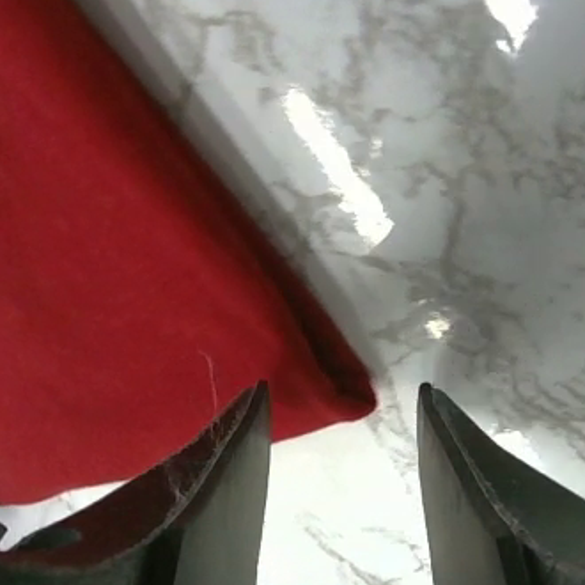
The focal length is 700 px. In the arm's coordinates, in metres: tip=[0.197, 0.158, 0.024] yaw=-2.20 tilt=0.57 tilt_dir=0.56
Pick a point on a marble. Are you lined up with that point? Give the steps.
Marble: at (577, 135)
Where the gripper would land: (373, 363)
Offset right in the image ≈ 0.034 m
Offset up in the image ≈ 0.063 m
Image right, in the arm's axes = (cos(yaw), sin(yaw)) = (cos(-2.20), sin(-2.20)) = (-0.589, -0.808)
Image up, in the arm's axes = (-sin(yaw), cos(yaw)) = (0.808, -0.589)
Move = offset right × image right + offset up × image up = 0.034 × (-0.589, -0.808) + 0.063 × (0.808, -0.589) = (0.031, -0.065) m
Goal = tip + move = (0.197, 0.158) + (0.031, -0.065) = (0.228, 0.093) m
Distance to move = √(0.031² + (-0.065)²) = 0.072 m
Lined up (within 0.02 m)? 0.072 ≥ 0.02, so no
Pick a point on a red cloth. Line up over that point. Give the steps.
Red cloth: at (13, 245)
Where the gripper would land: (373, 363)
Offset right in the image ≈ -0.100 m
Offset up in the image ≈ 0.009 m
Image right, in the arm's axes = (cos(yaw), sin(yaw)) = (cos(-2.20), sin(-2.20)) = (-0.589, -0.808)
Image up, in the arm's axes = (-sin(yaw), cos(yaw)) = (0.808, -0.589)
Move = offset right × image right + offset up × image up = -0.100 × (-0.589, -0.808) + 0.009 × (0.808, -0.589) = (0.066, 0.075) m
Goal = tip + move = (0.197, 0.158) + (0.066, 0.075) = (0.263, 0.233) m
Distance to move = √(0.066² + 0.075²) = 0.100 m
Lined up to begin with (within 0.02 m)? 0.100 ≥ 0.02, so no
